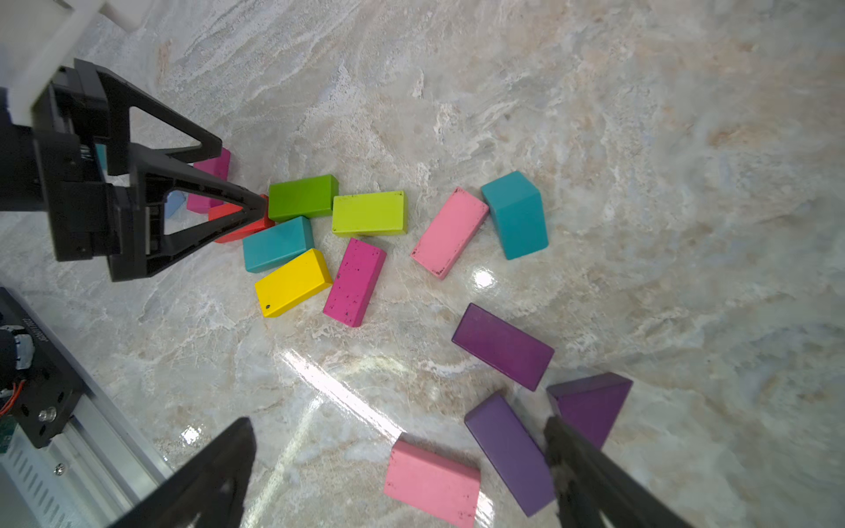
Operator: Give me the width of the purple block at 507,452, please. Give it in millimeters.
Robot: 30 millimeters.
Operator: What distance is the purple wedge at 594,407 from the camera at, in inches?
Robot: 6.5 inches.
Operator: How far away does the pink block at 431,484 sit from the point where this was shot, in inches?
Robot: 7.6 inches.
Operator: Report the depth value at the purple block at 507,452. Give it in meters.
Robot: 0.185 meters.
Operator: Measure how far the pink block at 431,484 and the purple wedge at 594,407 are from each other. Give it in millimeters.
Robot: 110 millimeters.
